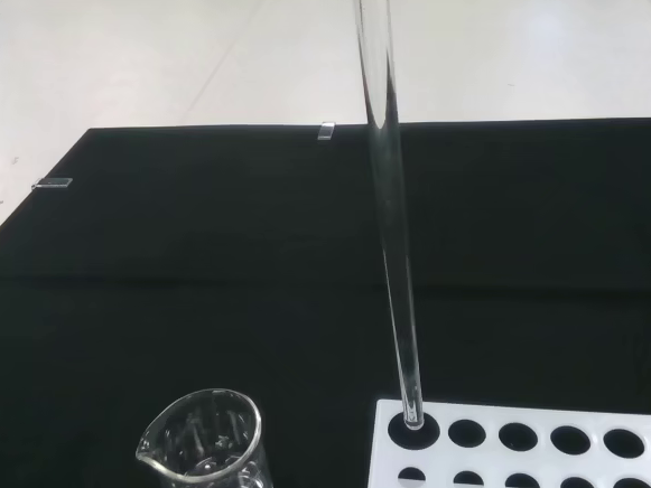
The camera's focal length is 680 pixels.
**Question:** Depth check: is pixel (212, 347) in front of pixel (322, 135) from the camera's point of view? True or false?
**Answer:** True

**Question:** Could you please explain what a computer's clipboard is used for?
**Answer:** It temporarily stores copied or cut data so that it can be pasted elsewhere.

**Question:** The rack at pixel (520, 454) closer than 32 inches to the lens? True or false?
**Answer:** True

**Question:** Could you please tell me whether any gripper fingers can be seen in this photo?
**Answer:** No, none are visible

**Question:** Which one is closer up, pixel (64, 334) or pixel (277, 137)?
**Answer:** Pixel (64, 334)

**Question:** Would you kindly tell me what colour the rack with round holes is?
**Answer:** The rack is white.

**Question:** 40 inches: is pixel (532, 238) farther than that from the camera? True or false?
**Answer:** False

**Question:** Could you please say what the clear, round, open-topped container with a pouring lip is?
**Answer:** A glass beaker

